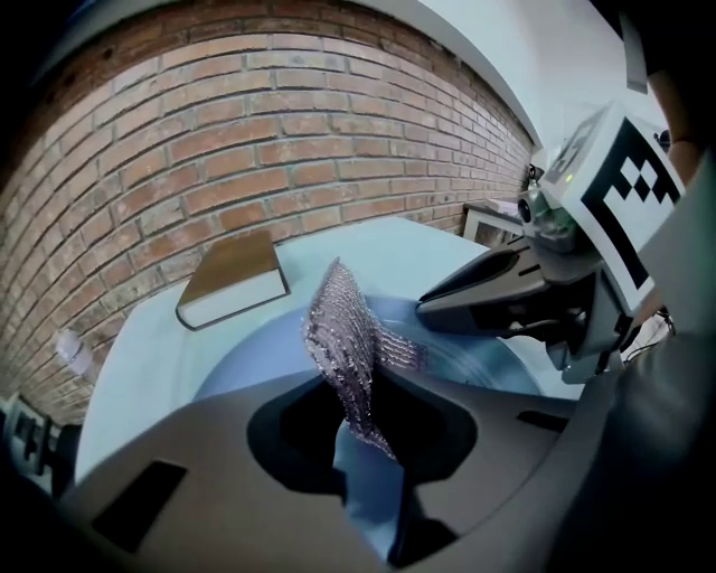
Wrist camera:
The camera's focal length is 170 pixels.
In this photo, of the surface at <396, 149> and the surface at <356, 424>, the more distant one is the surface at <396, 149>.
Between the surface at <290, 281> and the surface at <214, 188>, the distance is 27.1cm.
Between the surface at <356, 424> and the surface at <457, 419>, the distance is 6.4cm.
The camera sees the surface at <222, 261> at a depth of 24.9cm.
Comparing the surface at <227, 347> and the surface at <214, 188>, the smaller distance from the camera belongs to the surface at <227, 347>.
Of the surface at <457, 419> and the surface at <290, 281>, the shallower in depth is the surface at <457, 419>.
